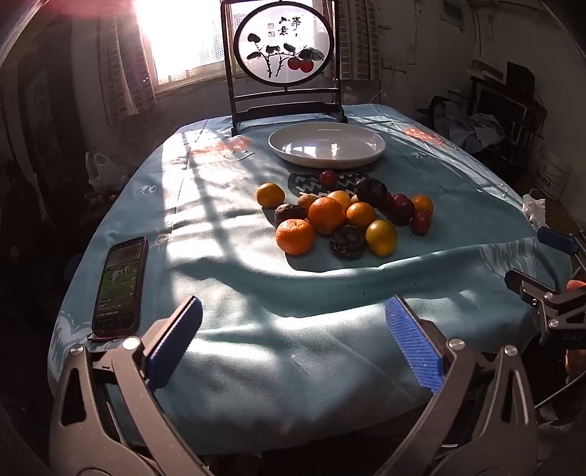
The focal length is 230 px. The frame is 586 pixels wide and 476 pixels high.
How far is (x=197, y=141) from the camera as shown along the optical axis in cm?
59.3

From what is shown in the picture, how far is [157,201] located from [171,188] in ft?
0.137

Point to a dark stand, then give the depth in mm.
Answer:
(284, 62), 551 mm

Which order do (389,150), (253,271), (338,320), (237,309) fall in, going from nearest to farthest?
(338,320) → (237,309) → (253,271) → (389,150)

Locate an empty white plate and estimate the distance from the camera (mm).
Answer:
(327, 145), 496 mm

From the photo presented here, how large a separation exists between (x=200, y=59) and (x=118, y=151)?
817mm

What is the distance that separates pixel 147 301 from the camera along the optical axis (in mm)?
222

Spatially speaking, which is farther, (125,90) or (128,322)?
(125,90)

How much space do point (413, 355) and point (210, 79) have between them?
55.70 inches

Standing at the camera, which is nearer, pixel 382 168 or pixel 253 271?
pixel 253 271

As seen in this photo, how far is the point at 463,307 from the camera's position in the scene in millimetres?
174

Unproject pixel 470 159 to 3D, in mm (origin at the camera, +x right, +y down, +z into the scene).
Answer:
(495, -202, 458)

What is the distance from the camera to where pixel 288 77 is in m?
0.584

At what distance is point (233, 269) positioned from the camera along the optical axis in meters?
0.245

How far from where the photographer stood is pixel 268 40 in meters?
0.498

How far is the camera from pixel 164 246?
0.288 m

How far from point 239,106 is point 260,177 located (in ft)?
3.273

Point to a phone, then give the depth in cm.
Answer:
[120, 287], 22.3 cm

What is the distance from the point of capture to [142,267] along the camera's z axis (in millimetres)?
255

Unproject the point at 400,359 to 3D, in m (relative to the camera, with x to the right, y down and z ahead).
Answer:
(0.087, 0.103, 0.146)
